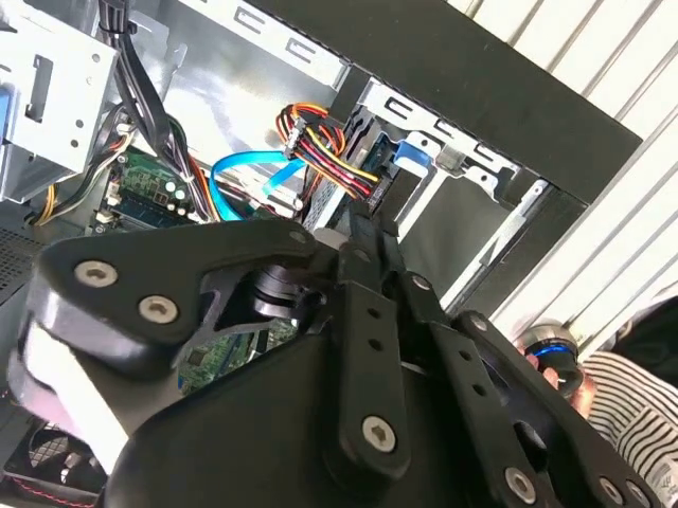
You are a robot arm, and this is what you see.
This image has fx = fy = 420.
Which is farther from the spot the photo was taken from, the surface at (42, 48) or the surface at (54, 246)?
the surface at (42, 48)
Figure out whether the surface at (635, 249) or the surface at (480, 292) is nearer the camera.
the surface at (480, 292)
Which one's further back, the surface at (630, 235) or the surface at (257, 295)?
the surface at (630, 235)
How far off is the surface at (439, 139) from whoever took this picture?
19 centimetres
